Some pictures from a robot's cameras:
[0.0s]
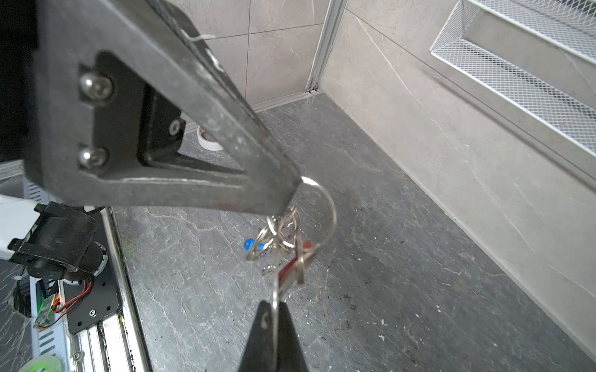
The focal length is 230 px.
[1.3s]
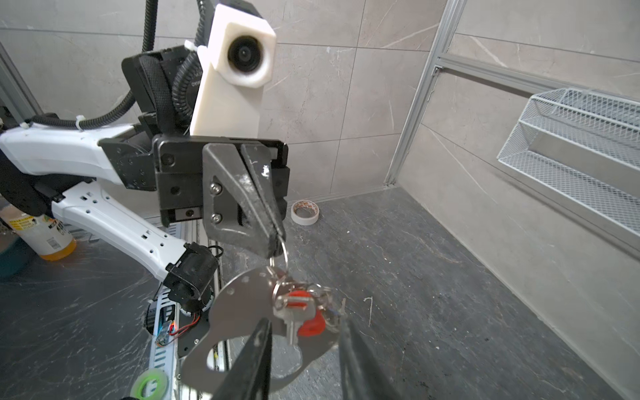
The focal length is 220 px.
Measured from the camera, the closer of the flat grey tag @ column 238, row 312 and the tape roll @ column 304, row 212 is the flat grey tag.
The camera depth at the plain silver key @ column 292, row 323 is five inches.
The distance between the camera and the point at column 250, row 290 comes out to five inches.
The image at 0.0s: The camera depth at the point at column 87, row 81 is two inches.
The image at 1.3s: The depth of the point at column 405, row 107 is thirty-two inches.
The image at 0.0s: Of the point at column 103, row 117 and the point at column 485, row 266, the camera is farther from the point at column 485, row 266.
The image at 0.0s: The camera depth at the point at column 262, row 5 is twenty-two inches.
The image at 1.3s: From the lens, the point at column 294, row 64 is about twenty-three inches away.
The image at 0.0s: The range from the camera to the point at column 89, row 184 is three inches.
